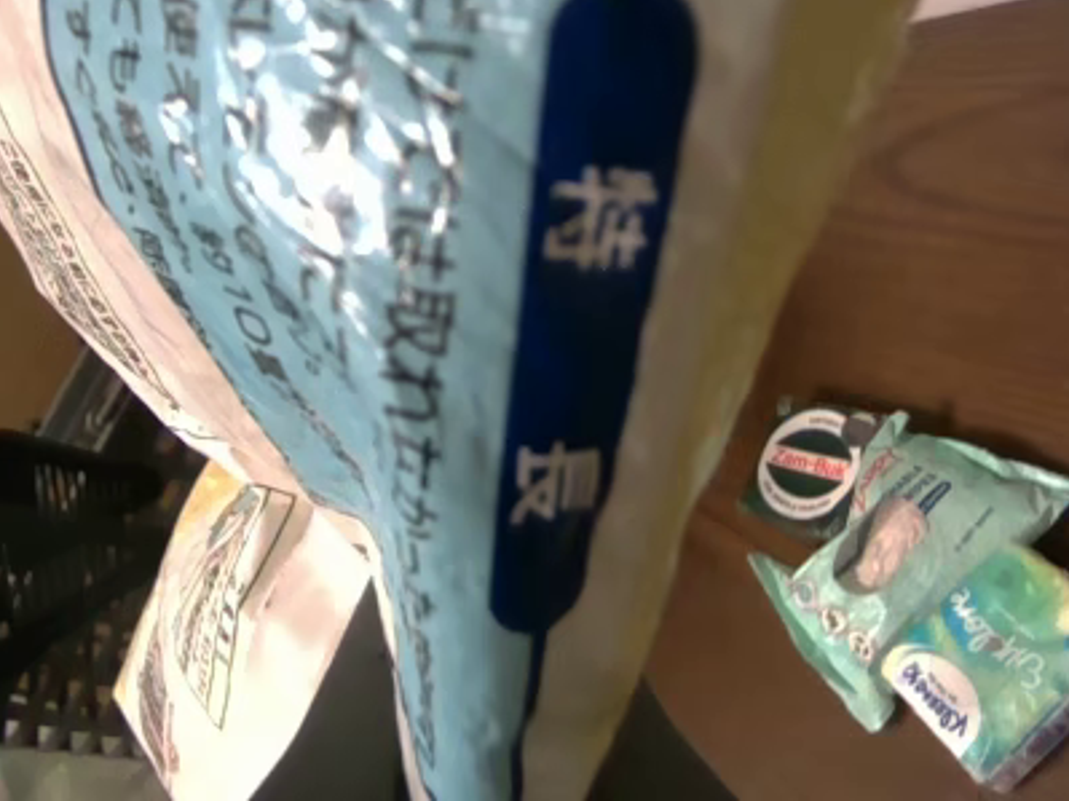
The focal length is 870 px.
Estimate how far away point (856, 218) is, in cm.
50.1
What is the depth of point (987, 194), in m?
0.439
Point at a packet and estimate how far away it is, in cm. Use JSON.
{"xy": [955, 502], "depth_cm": 34.4}
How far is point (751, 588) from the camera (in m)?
0.440
